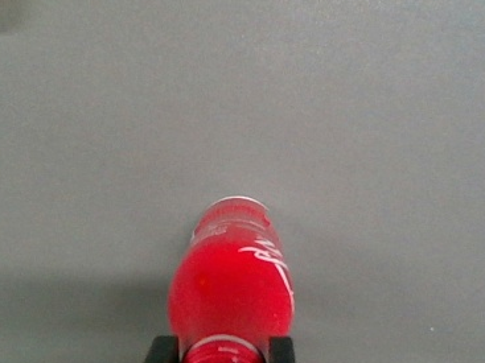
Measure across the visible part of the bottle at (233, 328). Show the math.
Actual size ≈ 4.1 cm
Opposite edges: (171, 328), (288, 328)
Size in the image = 288 - 171 = 117 px
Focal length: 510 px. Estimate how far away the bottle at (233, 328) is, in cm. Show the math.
Depth = focal length · actual size / size in the image = 510 · 4.1 / 117 = 17.9 cm
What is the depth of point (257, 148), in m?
0.30
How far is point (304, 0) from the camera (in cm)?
29.0
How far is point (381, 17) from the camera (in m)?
0.29
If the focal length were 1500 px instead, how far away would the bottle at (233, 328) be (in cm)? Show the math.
Depth = focal length · actual size / size in the image = 1500 · 4.1 / 117 = 52.6 cm
